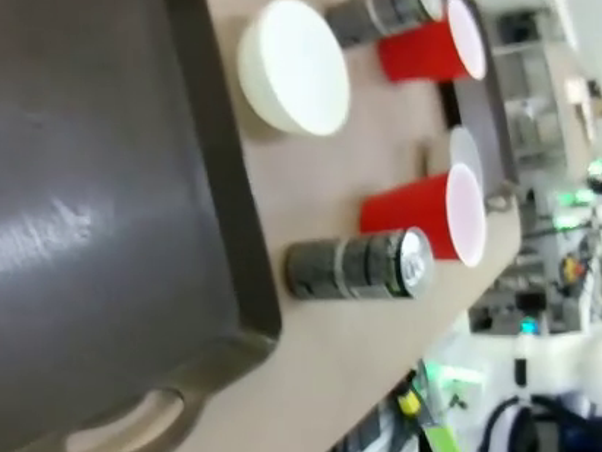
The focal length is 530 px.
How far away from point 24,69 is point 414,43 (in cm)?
45.0

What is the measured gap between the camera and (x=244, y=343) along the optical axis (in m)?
0.381

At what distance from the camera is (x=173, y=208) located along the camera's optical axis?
34.6cm

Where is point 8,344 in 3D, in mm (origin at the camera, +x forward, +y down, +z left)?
(244, 62, 153)

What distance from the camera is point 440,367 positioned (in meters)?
0.978

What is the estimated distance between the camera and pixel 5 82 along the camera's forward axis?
0.255 metres

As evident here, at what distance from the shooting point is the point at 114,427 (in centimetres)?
29.1

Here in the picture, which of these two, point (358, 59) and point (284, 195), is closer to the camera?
point (284, 195)

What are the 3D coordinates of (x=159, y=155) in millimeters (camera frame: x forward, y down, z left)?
(342, -47, 93)

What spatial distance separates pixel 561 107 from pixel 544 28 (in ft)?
10.094

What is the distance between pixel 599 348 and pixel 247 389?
28.77 inches

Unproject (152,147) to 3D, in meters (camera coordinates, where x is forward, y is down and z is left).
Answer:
(0.338, -0.053, 0.097)

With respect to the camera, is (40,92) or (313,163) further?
(313,163)

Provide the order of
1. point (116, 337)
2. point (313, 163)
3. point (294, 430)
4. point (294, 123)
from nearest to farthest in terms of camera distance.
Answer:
point (116, 337), point (294, 123), point (294, 430), point (313, 163)

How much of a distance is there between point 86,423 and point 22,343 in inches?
2.49

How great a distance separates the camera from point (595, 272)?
226.5cm

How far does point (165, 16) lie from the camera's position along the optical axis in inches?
14.06

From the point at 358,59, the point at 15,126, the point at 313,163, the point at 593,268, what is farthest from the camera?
the point at 593,268

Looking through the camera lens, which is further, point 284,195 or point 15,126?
point 284,195

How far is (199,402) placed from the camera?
315 millimetres

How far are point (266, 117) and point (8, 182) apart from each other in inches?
8.28

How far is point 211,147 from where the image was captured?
0.372m

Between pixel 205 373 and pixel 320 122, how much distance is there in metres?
0.212
